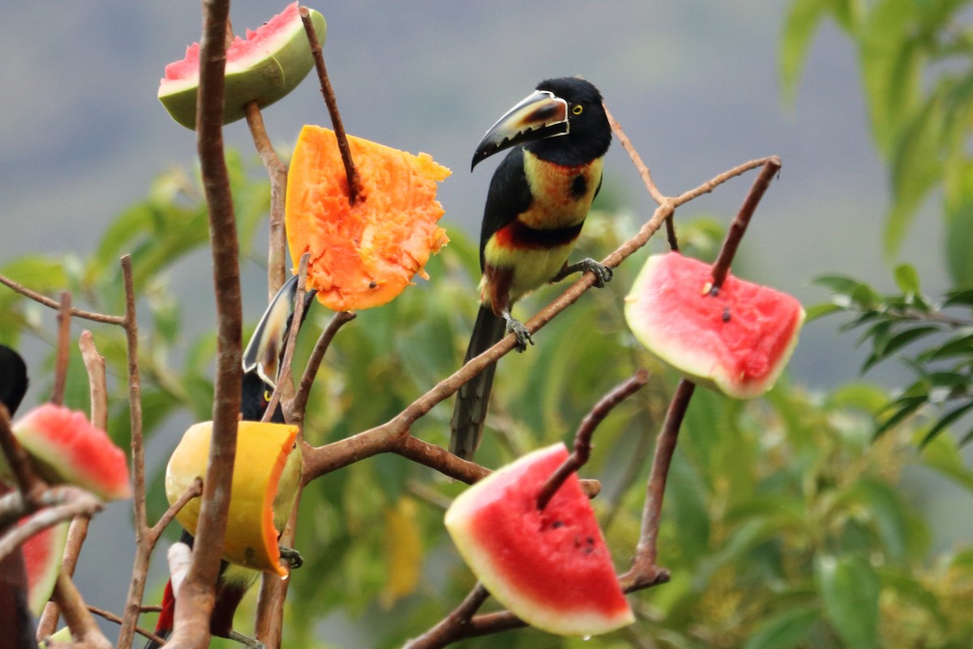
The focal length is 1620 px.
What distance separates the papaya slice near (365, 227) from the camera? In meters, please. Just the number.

1.45

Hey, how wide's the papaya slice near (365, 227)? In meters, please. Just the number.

0.15

